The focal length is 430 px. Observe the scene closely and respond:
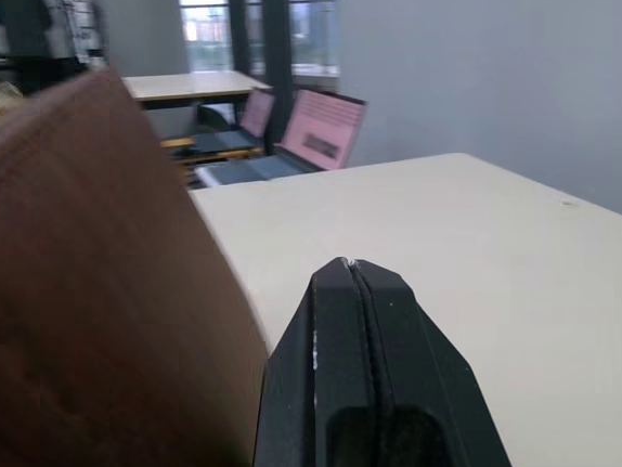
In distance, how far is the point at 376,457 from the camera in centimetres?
6.1

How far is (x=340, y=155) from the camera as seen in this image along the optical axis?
98.2 centimetres

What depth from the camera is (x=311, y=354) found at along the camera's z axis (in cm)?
6.4

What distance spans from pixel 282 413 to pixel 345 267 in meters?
0.03

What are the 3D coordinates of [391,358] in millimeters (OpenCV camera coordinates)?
(12, 19, 64)

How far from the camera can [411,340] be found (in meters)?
0.07

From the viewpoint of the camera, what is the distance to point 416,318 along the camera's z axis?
2.74 inches

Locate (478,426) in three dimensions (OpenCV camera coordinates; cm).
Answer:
(2.4, 2.7, 5.9)

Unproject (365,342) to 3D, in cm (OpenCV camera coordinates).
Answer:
(0.9, 1.7, 6.6)

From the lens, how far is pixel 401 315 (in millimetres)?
70

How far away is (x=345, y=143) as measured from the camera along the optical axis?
3.196 feet

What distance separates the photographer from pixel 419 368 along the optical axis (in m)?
0.06

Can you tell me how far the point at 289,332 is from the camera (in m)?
0.07
